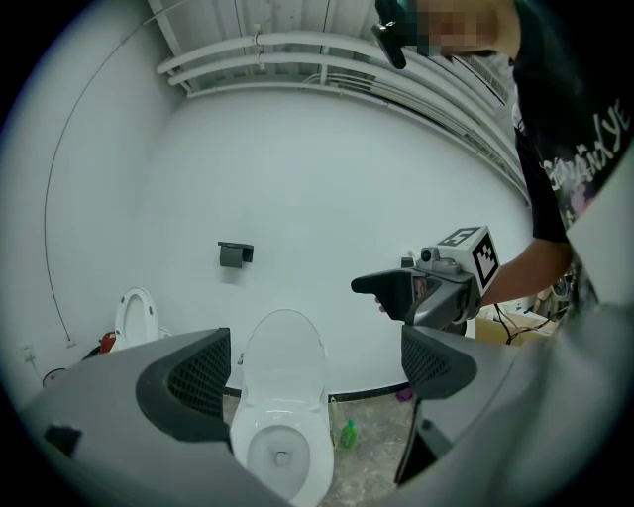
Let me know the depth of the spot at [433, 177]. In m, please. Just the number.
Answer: 1.038
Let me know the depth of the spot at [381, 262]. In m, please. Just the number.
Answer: 0.930
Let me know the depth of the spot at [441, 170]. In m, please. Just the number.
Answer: 1.060
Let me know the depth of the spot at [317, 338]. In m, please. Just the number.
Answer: 0.579
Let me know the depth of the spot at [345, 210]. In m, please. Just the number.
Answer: 0.920
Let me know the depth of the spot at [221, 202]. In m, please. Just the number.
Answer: 0.833
